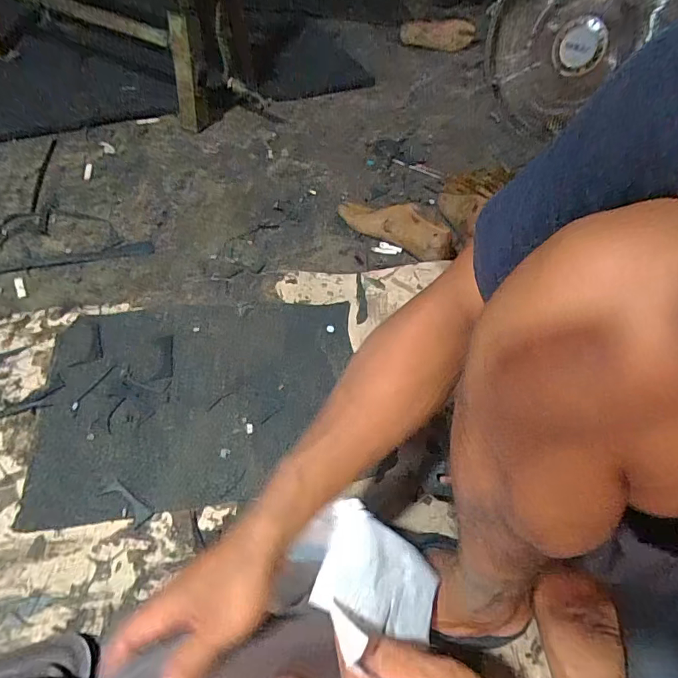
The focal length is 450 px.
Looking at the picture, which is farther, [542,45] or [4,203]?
[542,45]

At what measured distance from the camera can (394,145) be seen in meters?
1.108

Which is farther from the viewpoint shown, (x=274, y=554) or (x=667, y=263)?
(x=274, y=554)

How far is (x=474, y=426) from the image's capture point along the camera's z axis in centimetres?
23.4

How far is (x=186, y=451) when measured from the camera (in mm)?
563

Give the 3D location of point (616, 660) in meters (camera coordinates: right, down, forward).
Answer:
(0.255, 0.295, 0.416)

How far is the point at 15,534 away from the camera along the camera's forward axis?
485mm

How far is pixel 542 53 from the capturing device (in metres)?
1.019

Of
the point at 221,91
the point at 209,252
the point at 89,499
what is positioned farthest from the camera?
the point at 221,91

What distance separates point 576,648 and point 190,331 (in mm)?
576

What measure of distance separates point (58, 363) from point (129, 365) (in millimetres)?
89

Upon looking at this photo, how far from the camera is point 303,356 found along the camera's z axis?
2.151ft

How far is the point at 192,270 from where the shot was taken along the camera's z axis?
73.7 centimetres

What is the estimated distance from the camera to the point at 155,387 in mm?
600

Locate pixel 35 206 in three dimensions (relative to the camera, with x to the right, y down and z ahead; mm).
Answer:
(-525, -229, 782)

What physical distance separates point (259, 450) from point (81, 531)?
0.211m

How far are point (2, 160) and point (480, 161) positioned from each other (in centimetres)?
98.9

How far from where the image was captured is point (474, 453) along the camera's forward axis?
0.252 metres

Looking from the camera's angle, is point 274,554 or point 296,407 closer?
point 274,554

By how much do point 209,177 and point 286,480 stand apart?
0.682 metres

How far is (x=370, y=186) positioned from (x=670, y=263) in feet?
2.789

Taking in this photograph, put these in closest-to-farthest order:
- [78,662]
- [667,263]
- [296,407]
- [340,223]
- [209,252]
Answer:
1. [667,263]
2. [78,662]
3. [296,407]
4. [209,252]
5. [340,223]

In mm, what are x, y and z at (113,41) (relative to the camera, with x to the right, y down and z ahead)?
(-448, -591, 898)
